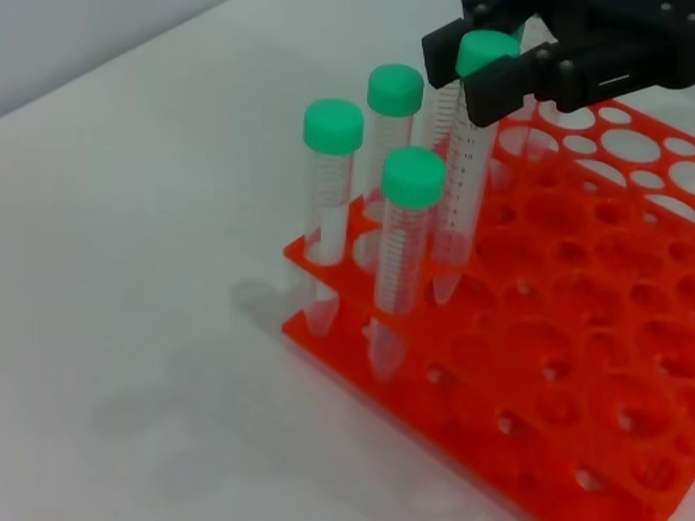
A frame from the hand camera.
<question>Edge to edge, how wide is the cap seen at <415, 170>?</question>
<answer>0.020 metres</answer>
